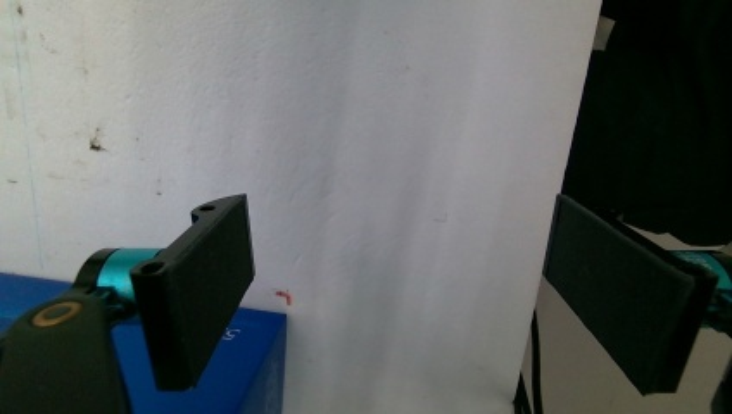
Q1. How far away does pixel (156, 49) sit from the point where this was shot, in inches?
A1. 7.7 in

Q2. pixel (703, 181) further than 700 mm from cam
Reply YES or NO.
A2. NO

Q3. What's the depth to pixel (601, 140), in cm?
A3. 29.5 cm

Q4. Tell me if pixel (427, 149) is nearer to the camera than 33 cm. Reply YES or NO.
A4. YES

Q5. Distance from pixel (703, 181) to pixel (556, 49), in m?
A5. 0.216 m

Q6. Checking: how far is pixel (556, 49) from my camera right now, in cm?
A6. 18.5 cm

